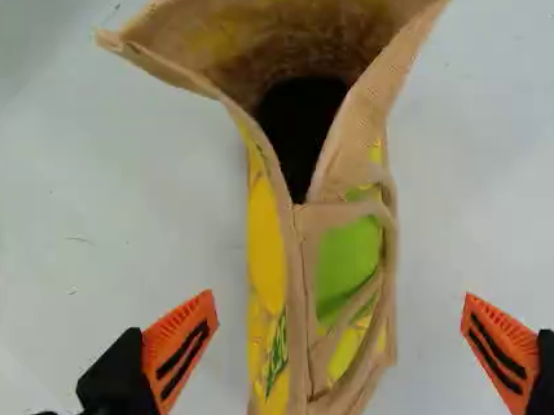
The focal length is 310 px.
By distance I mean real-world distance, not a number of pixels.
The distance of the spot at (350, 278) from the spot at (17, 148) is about 0.59 meters.
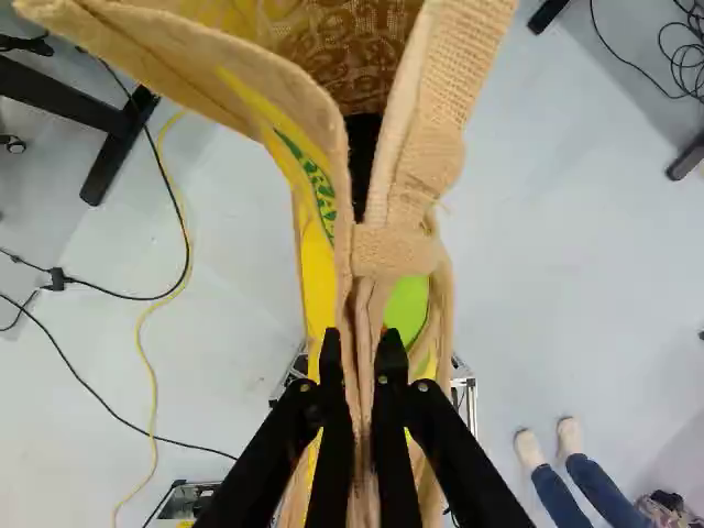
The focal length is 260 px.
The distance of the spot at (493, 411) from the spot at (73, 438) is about 2.24 meters.
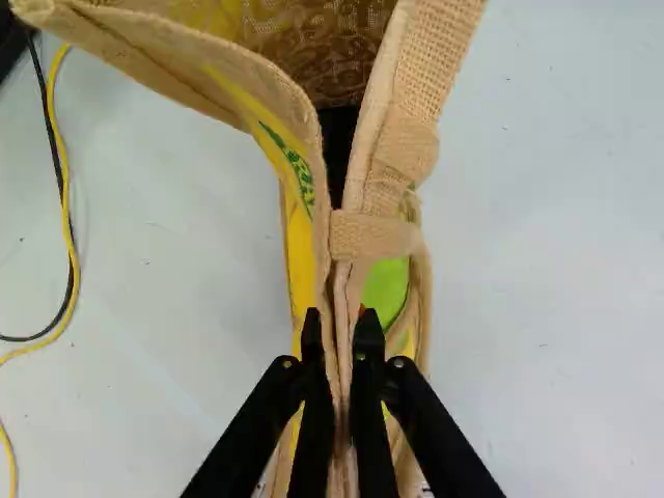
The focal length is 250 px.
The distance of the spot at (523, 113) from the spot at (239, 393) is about 0.90 meters.
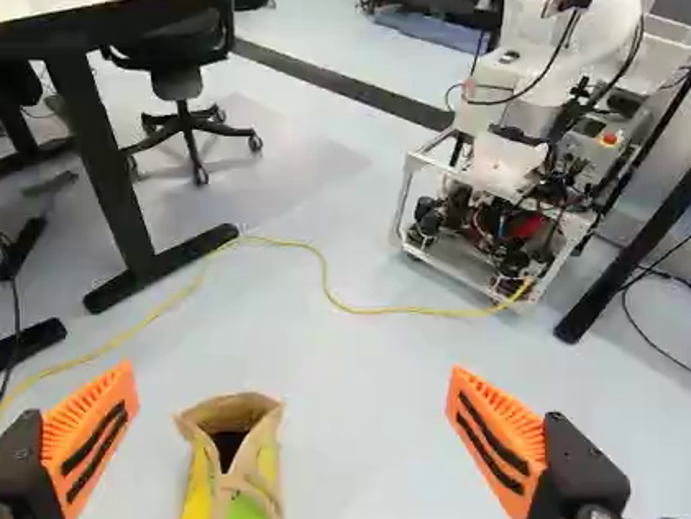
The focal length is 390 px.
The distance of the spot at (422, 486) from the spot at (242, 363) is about 0.56 meters.
